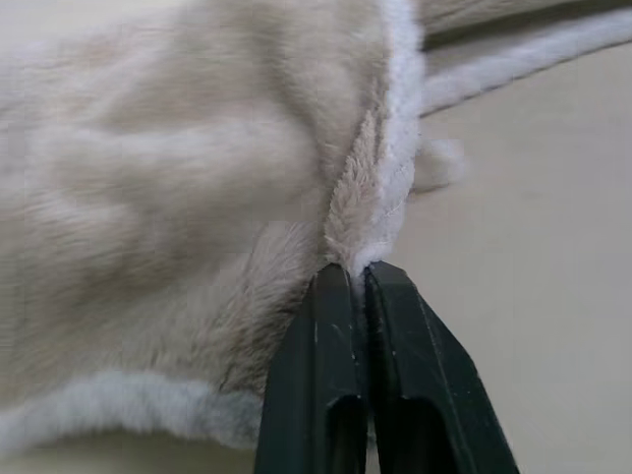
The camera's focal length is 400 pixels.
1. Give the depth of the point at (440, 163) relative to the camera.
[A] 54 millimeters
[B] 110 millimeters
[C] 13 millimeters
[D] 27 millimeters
[B]
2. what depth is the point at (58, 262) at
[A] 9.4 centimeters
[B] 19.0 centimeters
[A]
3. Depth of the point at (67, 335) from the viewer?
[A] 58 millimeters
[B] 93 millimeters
[B]
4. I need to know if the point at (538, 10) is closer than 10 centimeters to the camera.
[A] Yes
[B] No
[B]
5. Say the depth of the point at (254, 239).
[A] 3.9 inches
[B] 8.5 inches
[A]
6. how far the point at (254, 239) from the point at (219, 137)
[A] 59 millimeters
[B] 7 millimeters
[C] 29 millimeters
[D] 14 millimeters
[C]
